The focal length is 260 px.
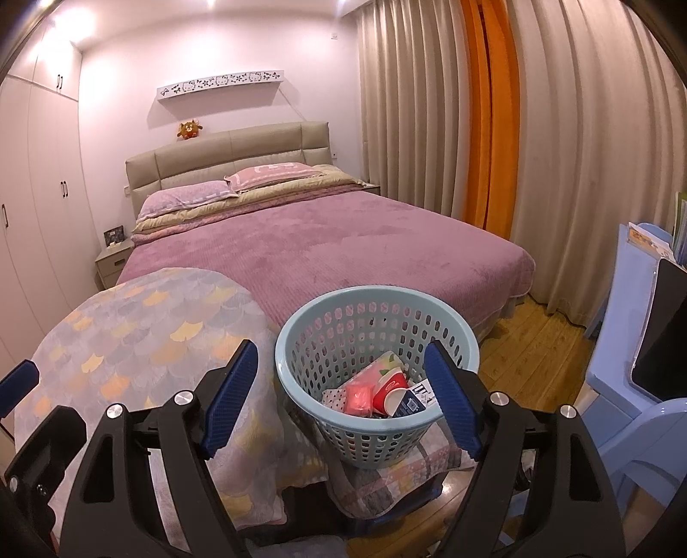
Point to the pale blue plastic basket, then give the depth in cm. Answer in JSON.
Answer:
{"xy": [451, 339], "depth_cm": 36.5}

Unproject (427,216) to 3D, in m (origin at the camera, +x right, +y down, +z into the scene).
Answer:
(0.449, -0.338, 1.346)

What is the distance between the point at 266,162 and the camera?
79.67 inches

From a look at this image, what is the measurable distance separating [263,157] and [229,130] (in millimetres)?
418

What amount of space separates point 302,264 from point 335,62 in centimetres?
242.5

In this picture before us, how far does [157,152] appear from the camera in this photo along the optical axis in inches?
61.03

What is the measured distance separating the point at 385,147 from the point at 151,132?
2134 mm

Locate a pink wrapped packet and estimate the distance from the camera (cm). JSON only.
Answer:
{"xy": [358, 397], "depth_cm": 38.3}

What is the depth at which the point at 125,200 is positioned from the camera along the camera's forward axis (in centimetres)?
161.9

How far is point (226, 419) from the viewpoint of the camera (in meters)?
0.072

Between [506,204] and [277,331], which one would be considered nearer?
[277,331]

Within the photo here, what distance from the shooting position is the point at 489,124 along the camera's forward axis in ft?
4.235

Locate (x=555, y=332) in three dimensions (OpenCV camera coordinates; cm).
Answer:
(124.0, 30.8, 115.9)

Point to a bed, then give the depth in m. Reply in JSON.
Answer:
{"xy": [322, 244], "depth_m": 1.047}

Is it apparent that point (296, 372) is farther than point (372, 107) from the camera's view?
No

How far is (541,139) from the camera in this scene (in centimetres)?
102.3

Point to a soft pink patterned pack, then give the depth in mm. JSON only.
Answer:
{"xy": [381, 364], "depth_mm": 439}

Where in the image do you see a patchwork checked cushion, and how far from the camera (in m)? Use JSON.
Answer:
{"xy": [412, 476], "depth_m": 0.368}

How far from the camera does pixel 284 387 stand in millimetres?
300

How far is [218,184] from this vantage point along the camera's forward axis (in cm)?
158.0

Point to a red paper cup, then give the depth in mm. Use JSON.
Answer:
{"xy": [388, 386], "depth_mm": 387}

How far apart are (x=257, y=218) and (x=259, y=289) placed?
2.699ft

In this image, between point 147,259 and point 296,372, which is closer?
point 296,372
